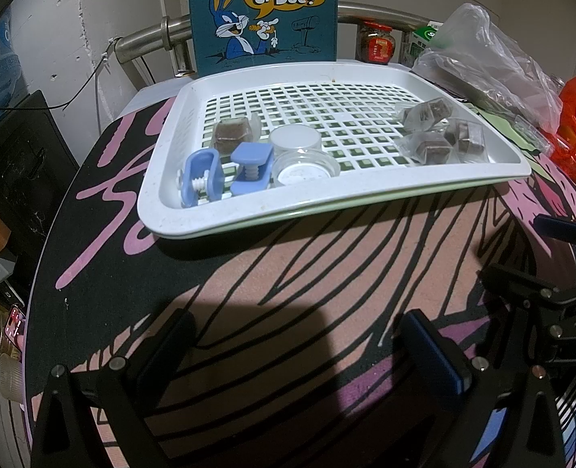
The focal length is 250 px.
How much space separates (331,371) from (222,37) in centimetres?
47.2

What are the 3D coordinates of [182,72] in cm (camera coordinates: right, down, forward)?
(-22.3, -33.3, 40.0)

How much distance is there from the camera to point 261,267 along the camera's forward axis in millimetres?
132

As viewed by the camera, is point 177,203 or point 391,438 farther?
point 177,203

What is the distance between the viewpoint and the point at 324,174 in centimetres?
15.7

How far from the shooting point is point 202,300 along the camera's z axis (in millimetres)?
121

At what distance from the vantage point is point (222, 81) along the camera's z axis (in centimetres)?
26.1

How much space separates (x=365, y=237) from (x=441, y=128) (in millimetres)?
130

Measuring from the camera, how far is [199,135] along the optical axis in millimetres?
201

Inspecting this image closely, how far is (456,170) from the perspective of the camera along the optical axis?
0.403 ft

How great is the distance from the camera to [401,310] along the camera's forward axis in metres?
0.113

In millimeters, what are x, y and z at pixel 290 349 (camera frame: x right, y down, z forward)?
(1, 53, 105)

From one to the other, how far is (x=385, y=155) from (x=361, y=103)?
10.5cm

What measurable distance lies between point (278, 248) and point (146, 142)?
0.205m

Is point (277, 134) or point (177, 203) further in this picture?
point (277, 134)

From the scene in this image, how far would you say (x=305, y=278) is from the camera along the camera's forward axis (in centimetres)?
12.8

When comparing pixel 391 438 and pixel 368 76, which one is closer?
pixel 391 438

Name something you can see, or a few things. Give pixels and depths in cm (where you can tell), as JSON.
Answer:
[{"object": "cartoon rabbit box", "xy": [261, 15]}, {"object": "crumpled clear bag", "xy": [491, 55]}, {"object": "tray", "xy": [261, 217], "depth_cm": 10.8}, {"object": "jar", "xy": [376, 41], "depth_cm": 38.8}, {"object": "printed mat", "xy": [342, 249], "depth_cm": 13.8}]
